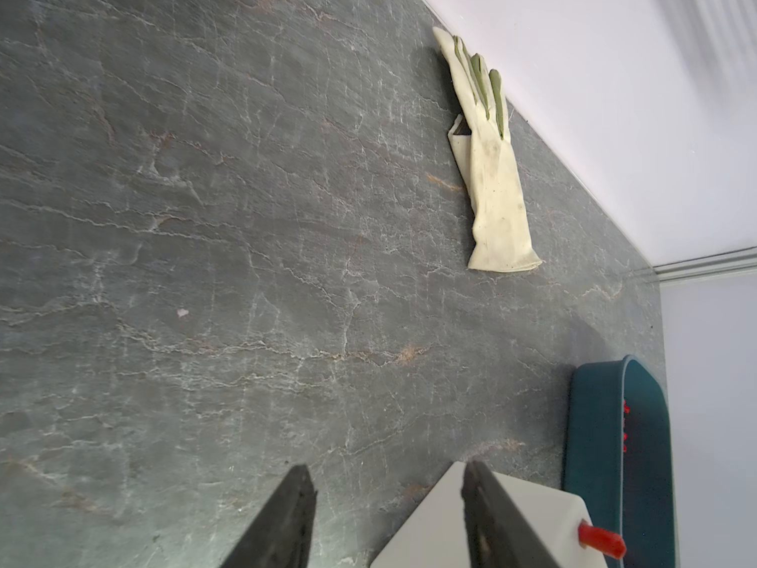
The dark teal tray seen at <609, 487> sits 372 mm from the gripper's fingertips.
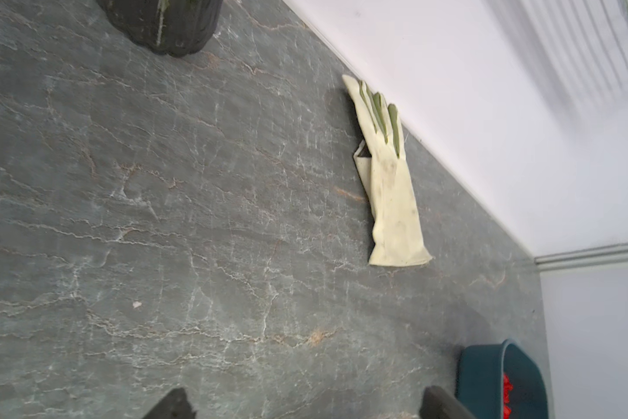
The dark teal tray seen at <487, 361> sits 422 mm from the gripper's fingertips.
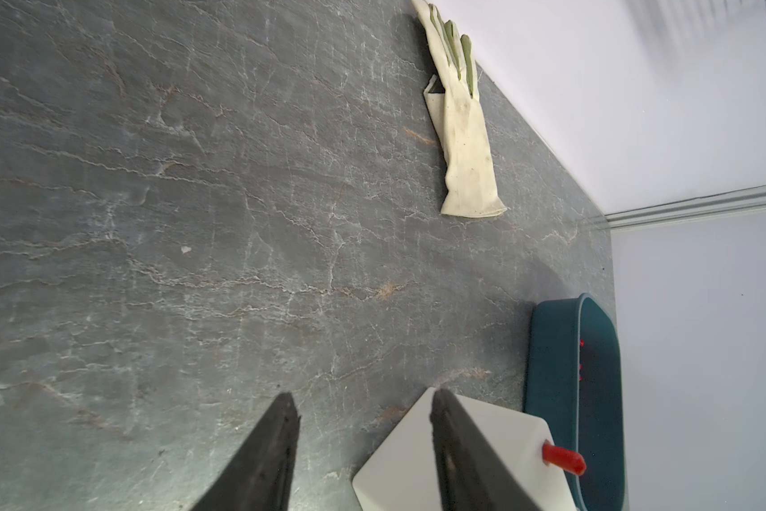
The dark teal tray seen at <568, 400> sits 373 mm from the gripper's fingertips.
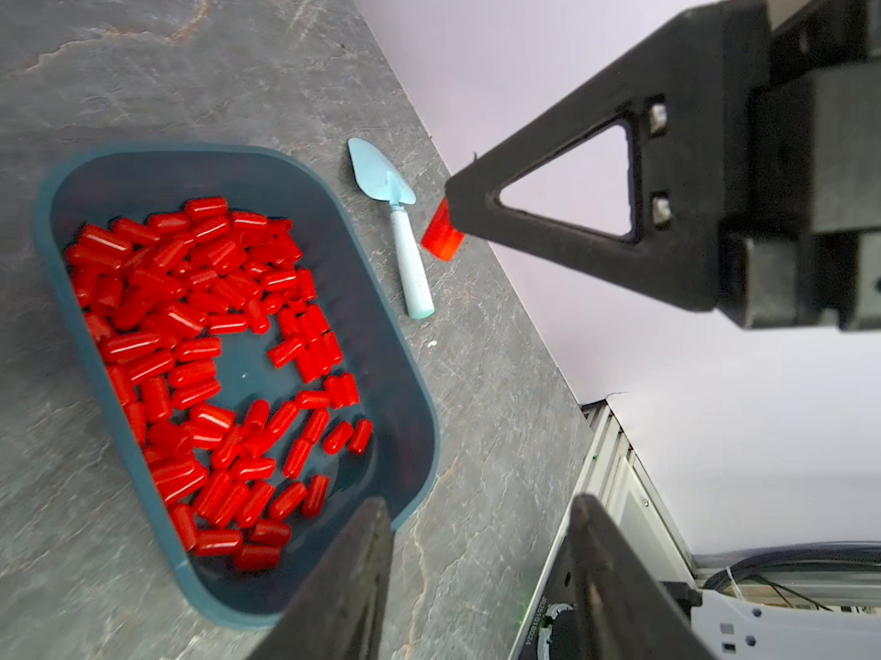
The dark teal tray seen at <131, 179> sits 258 mm from the gripper's fingertips.
